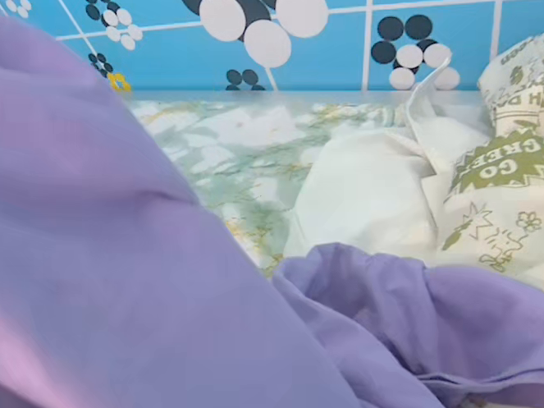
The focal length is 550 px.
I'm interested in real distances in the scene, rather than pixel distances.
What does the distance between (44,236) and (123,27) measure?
617 mm

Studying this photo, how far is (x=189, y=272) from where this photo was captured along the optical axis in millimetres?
147

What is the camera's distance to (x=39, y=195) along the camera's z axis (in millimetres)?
124

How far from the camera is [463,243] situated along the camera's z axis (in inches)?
14.32

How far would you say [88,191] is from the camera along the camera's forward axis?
0.433 ft

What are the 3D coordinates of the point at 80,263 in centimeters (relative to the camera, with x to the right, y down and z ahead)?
(-4.6, 1.3, 12.7)

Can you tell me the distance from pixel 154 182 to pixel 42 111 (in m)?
0.033

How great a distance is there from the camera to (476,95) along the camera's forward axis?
0.584 metres

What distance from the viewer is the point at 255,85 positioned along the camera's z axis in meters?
0.684

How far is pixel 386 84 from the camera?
2.059 ft

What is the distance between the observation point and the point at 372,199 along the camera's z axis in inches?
17.48

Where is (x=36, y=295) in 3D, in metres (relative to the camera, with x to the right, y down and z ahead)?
(-0.053, 0.019, 0.115)

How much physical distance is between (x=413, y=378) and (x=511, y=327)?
69mm

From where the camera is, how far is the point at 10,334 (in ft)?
0.354

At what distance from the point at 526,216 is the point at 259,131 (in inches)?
11.91

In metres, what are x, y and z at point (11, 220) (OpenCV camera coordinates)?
(-0.060, 0.003, 0.118)

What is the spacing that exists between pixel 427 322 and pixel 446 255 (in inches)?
3.30
